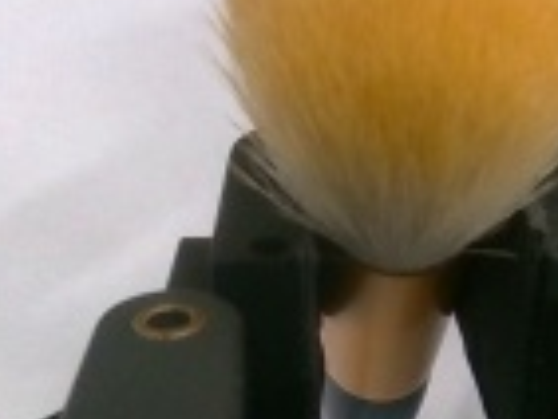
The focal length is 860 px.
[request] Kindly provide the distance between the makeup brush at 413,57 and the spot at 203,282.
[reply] 33mm
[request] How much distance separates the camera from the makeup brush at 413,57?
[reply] 76mm
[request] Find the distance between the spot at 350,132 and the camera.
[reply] 79mm
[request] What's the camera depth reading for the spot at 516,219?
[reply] 93mm
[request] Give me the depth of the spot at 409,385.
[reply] 122mm
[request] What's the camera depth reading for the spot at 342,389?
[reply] 123mm
